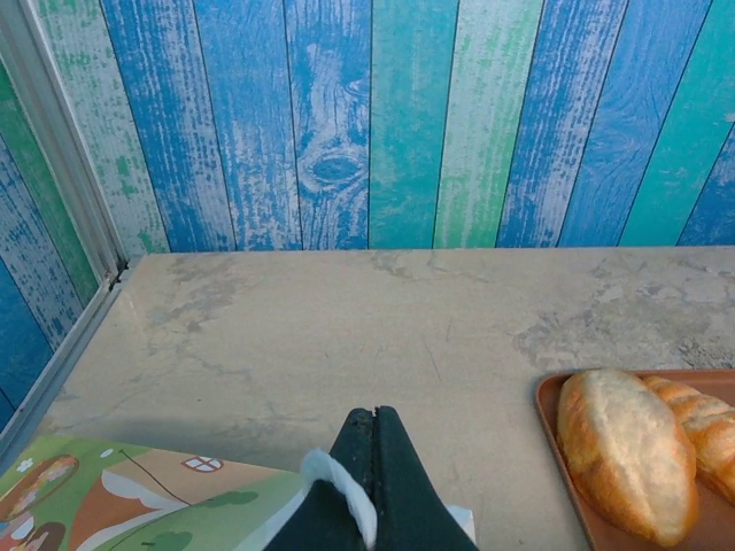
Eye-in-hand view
depth check: the surface at 628,406 vs the surface at 322,269, which is farther

The surface at 322,269.

distance camera the surface at 130,404

42.2cm.

How far off is the surface at 385,330 from whoever took this picture?

50.7cm.

Next, the distance between the surface at 616,160 and the surface at 322,269.

42.2cm.

Find the distance between the surface at 616,160 and the camera.

59.9cm.

How far away does the surface at 343,295 sit from the point where this was shot?

55.5cm.

